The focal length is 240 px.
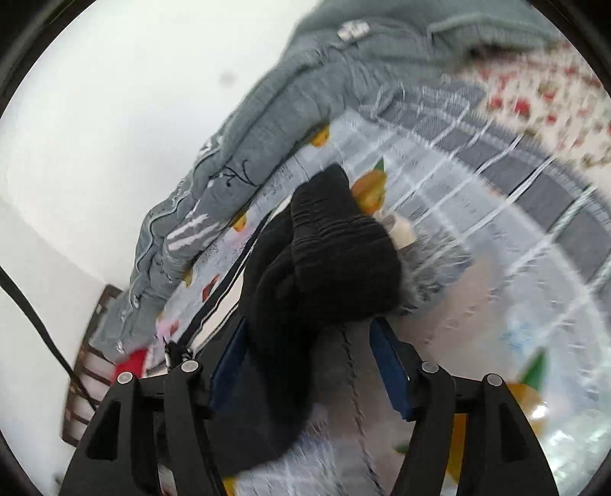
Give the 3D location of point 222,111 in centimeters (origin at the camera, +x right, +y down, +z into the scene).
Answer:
(-26.6, -45.7, 58.7)

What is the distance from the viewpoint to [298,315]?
0.126m

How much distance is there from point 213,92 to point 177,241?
462 millimetres

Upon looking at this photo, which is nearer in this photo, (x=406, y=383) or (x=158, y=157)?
(x=406, y=383)

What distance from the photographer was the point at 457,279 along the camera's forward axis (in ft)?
0.363

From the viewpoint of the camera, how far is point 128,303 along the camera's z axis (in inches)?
29.05

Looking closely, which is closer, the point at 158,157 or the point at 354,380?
the point at 354,380

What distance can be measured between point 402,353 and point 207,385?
0.071 meters

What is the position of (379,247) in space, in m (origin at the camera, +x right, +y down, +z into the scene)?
(0.033, -0.006, 0.108)

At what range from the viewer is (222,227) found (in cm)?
50.5

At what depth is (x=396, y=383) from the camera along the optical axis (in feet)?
0.242

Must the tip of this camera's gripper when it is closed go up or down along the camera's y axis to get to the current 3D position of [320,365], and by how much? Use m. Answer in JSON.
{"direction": "down", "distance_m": 0.036}

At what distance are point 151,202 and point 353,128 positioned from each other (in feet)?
2.662

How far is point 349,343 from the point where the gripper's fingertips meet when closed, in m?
0.035

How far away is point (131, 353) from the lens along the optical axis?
0.761 meters

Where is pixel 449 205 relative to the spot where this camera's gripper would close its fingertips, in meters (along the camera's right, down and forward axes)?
(0.096, -0.074, 0.010)

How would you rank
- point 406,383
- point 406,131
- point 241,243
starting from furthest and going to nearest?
point 241,243
point 406,131
point 406,383

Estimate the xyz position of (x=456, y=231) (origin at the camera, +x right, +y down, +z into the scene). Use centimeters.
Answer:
(9.2, -1.8, 12.6)

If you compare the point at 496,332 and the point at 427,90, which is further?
the point at 427,90

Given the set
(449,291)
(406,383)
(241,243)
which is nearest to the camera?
(406,383)

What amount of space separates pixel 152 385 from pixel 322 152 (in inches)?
15.63

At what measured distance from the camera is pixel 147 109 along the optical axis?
51.8 centimetres

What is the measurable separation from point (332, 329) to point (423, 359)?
0.242 feet

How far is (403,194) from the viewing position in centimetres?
18.0

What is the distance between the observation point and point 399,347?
8.5cm

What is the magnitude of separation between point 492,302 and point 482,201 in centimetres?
6.9

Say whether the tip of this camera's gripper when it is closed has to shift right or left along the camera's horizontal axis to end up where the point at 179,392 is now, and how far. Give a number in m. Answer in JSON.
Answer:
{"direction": "left", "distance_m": 0.043}
